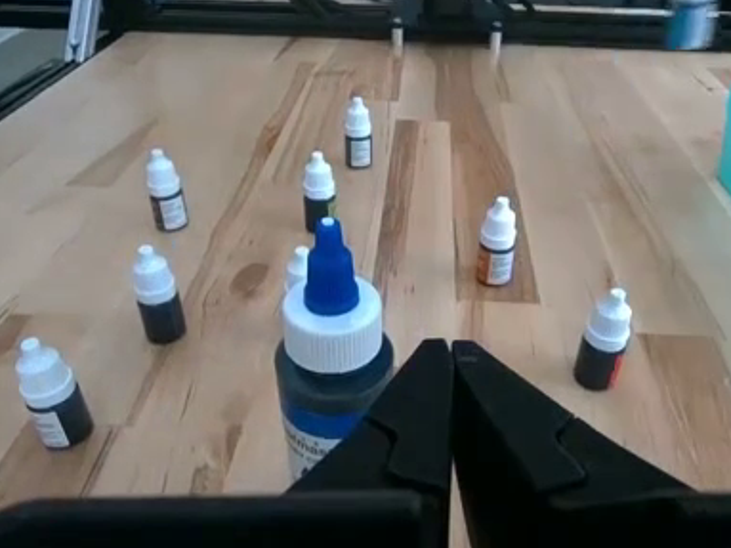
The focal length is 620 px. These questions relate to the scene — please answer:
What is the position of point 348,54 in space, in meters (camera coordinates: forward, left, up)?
(0.648, 0.018, 0.231)

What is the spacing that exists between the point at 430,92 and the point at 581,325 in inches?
12.73

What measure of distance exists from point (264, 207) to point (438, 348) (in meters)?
0.314

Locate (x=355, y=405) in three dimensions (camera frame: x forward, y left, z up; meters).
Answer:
(0.173, 0.002, -0.036)

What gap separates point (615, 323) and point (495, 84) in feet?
1.247

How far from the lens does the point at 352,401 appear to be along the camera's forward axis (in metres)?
0.172

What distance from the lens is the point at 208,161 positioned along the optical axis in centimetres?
45.2

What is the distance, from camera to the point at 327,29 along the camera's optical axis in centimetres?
70.5

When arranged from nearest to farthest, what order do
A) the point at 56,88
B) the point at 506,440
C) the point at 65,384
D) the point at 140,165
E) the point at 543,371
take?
the point at 506,440 < the point at 65,384 < the point at 543,371 < the point at 140,165 < the point at 56,88

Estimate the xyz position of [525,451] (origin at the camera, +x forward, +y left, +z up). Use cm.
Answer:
(6.5, -1.7, -1.9)

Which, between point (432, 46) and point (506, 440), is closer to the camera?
point (506, 440)

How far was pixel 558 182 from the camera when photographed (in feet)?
1.388

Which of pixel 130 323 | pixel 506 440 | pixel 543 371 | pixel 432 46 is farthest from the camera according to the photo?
pixel 432 46

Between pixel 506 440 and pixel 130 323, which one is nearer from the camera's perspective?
pixel 506 440

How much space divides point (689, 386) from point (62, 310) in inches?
11.97

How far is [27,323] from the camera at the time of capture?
312 millimetres

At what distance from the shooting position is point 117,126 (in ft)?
1.646

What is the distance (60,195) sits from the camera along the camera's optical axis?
1.350 ft

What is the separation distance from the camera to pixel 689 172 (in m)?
0.435

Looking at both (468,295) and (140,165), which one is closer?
(468,295)

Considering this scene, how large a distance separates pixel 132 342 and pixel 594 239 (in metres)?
0.262

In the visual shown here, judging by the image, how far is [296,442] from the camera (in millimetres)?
184

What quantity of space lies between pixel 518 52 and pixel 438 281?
424 millimetres
